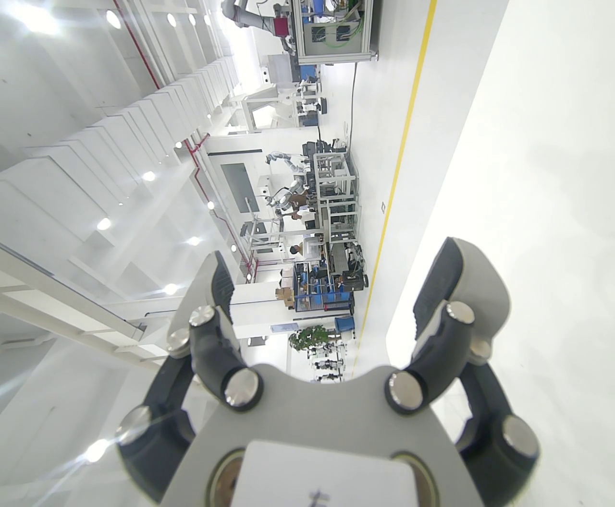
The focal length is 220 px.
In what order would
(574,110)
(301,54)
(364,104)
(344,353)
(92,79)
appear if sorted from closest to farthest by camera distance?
1. (574,110)
2. (301,54)
3. (364,104)
4. (92,79)
5. (344,353)

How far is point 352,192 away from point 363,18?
254.5 cm

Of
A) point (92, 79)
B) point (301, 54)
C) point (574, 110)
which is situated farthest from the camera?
point (92, 79)

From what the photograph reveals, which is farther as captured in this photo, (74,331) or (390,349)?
(74,331)

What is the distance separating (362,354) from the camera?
5.186 meters

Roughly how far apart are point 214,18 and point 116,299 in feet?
23.005

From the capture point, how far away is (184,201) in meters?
5.608

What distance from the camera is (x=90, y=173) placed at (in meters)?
3.168

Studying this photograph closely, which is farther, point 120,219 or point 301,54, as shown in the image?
point 120,219

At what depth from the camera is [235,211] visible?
725.6 cm

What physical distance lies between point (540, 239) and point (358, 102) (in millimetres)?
3977

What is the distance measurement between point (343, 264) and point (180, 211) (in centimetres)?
441.4

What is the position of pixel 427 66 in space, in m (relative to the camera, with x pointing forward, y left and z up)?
(1.592, -0.757, 1.268)

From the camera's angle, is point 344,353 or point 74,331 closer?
point 74,331

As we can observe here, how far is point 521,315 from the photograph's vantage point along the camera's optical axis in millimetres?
244

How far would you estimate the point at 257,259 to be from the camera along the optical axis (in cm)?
752.0

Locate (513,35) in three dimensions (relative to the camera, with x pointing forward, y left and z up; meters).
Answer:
(0.222, -0.196, 0.211)

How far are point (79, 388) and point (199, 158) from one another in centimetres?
545.0

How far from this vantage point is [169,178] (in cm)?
500.3

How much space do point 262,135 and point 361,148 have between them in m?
3.911

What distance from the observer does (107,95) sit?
400.5 cm

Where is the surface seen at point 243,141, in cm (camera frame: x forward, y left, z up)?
(639.4, 248.4, 287.9)

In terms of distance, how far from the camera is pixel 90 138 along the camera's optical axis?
10.439 ft
